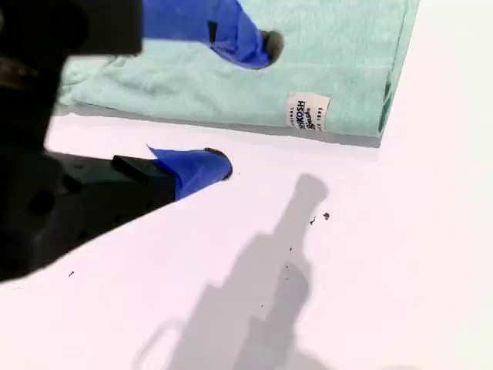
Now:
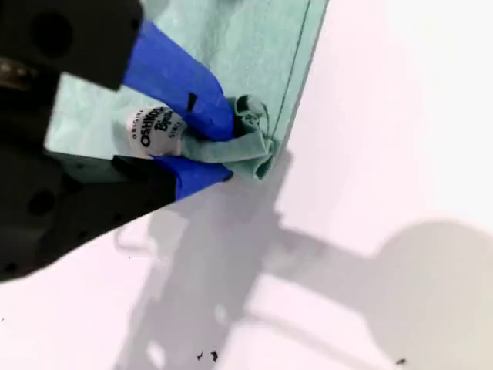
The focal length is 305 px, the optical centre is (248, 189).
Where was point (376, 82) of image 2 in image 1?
[431, 32]
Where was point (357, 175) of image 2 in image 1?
[424, 79]
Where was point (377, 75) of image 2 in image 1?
[431, 29]
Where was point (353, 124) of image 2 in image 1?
[418, 55]
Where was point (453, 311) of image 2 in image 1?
out of view
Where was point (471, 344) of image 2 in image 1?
out of view
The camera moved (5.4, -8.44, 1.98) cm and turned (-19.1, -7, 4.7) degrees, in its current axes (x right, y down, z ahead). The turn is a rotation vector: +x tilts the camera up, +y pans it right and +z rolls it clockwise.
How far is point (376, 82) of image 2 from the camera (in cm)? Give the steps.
Match in image 1: (431, 32)
Lens distortion: small
Corrected for the turn = (431, 32) rotated by (19.1, 7, -4.7) degrees = (533, -186)
Shift in y = -186 - 82 = -268 px
Pixels from centre = -186 - 189 = -375 px
Depth = (focal length * move down - pixels from centre * move ahead) / shift = (305 * (-8.44) - (-375) * 1.98) / (-268) = (-2574.2 - (-742.5)) / (-268) = -1831.7 / (-268) = 6.8 cm
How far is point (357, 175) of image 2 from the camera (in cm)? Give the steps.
Match in image 1: (424, 79)
Lens distortion: small
Corrected for the turn = (424, 79) rotated by (19.1, 7, -4.7) degrees = (510, -100)
Shift in y = -100 - 175 = -275 px
Pixels from centre = -100 - 189 = -289 px
Depth = (focal length * move down - pixels from centre * move ahead) / shift = (305 * (-8.44) - (-289) * 1.98) / (-275) = (-2574.2 - (-572.22)) / (-275) = -2001.98 / (-275) = 7.3 cm
